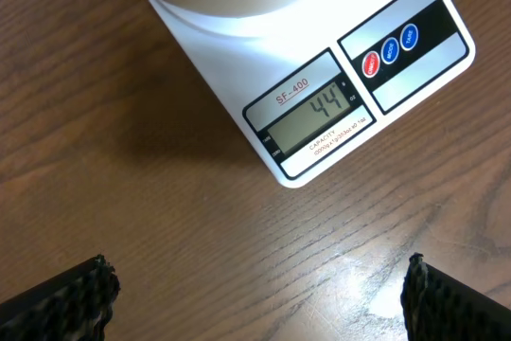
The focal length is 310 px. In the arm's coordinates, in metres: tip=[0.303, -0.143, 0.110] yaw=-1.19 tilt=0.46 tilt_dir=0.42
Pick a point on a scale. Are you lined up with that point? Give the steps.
Scale: pixel (319, 67)
Where the gripper would land: (263, 219)
Gap right in the picture ≈ 0.034 m
Gap up in the picture ≈ 0.098 m
Picture right, in the arm's axes = (cos(yaw), sin(yaw)) = (cos(-1.19), sin(-1.19)) = (0.372, -0.928)
Picture up, in the arm's axes = (-sin(yaw), cos(yaw)) = (0.928, 0.372)
Move = gap right × picture right + gap up × picture up = 0.034 × (0.372, -0.928) + 0.098 × (0.928, 0.372) = (0.104, 0.005) m
Goal = tip + move = (0.303, -0.143) + (0.104, 0.005) = (0.407, -0.138) m
Length of the move = √(0.104² + 0.005²) = 0.104 m
Lined up (within 0.02 m)? 0.104 ≥ 0.02, so no
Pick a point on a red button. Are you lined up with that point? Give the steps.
Red button: pixel (371, 62)
Where the gripper would land: (263, 219)
Gap right in the picture ≈ 0.067 m
Gap up in the picture ≈ 0.102 m
Picture right, in the arm's axes = (cos(yaw), sin(yaw)) = (cos(-1.19), sin(-1.19)) = (0.372, -0.928)
Picture up, in the arm's axes = (-sin(yaw), cos(yaw)) = (0.928, 0.372)
Move = gap right × picture right + gap up × picture up = 0.067 × (0.372, -0.928) + 0.102 × (0.928, 0.372) = (0.120, -0.024) m
Goal = tip + move = (0.303, -0.143) + (0.120, -0.024) = (0.423, -0.167) m
Length of the move = √(0.120² + (-0.024)²) = 0.122 m
Lined up (within 0.02 m)? 0.122 ≥ 0.02, so no
